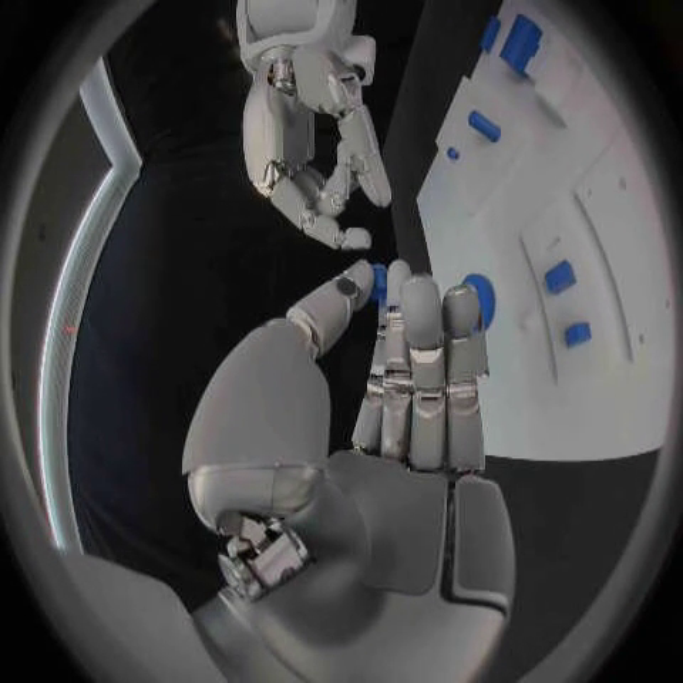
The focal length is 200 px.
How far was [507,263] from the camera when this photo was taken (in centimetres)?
15.3

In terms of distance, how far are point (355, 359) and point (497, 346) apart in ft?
1.672

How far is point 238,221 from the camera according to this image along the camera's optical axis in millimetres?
694

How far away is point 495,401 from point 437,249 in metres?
0.207

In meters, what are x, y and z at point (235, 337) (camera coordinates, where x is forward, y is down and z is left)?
(0.613, -0.011, 0.382)

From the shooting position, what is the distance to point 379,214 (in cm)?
77.0

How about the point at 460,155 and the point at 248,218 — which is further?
the point at 248,218

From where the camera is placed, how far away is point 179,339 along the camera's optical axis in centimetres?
57.7

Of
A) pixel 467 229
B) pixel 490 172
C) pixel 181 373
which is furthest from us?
pixel 181 373

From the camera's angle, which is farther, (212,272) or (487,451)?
(212,272)

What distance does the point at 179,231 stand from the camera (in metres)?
0.657

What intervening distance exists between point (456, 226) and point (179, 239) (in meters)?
1.037

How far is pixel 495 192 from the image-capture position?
0.497 ft

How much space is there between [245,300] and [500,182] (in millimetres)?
726

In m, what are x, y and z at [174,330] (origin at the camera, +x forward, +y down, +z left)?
(0.579, -0.034, 0.663)

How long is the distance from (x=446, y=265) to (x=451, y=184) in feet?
0.334

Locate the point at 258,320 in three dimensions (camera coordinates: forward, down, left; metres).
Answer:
(0.636, -0.058, 0.303)

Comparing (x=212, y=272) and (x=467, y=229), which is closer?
(x=467, y=229)

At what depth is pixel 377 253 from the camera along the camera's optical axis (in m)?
0.728

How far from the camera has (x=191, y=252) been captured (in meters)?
0.645

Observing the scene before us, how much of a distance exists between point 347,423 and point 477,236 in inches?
21.93

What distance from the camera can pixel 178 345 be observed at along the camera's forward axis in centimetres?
57.2

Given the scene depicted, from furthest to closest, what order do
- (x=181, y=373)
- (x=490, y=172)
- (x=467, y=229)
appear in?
(x=181, y=373), (x=467, y=229), (x=490, y=172)
